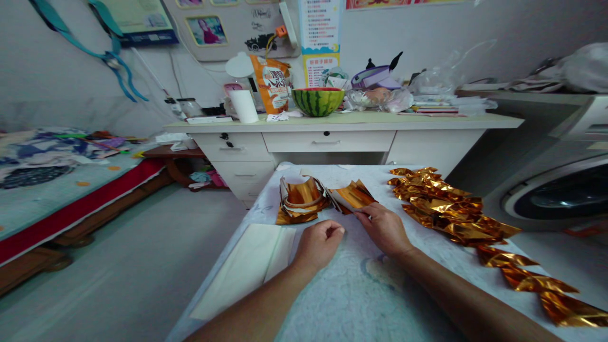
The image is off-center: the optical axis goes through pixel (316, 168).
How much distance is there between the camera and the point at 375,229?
0.891 feet

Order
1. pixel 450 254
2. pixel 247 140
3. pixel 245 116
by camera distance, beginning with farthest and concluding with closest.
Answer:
pixel 247 140
pixel 245 116
pixel 450 254

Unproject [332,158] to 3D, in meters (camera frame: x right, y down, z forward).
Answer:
(0.117, -0.094, 1.066)

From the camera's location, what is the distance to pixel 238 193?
2.978ft

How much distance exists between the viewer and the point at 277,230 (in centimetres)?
34.5

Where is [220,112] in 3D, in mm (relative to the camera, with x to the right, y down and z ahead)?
(-467, -363, 714)

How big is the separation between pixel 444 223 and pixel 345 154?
0.806 meters

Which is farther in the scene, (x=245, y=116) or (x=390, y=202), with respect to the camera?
(x=245, y=116)

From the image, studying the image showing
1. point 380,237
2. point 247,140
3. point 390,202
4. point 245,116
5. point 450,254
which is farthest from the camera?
point 247,140

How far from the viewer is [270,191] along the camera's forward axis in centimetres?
48.8

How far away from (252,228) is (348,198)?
25.7 cm

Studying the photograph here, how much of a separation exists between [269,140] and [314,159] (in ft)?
1.751

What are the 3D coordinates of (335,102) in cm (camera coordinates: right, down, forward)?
(6.8, -31.6, 52.9)

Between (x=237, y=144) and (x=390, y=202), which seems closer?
(x=390, y=202)

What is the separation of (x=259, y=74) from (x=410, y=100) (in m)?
0.619

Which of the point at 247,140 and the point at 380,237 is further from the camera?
the point at 247,140

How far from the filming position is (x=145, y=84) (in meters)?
0.987

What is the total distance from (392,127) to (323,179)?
0.345 meters

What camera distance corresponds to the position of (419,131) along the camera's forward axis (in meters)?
0.519

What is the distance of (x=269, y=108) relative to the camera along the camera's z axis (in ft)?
2.263

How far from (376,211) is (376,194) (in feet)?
0.601

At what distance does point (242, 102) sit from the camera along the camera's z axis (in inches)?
20.18

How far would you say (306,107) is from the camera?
0.543 meters
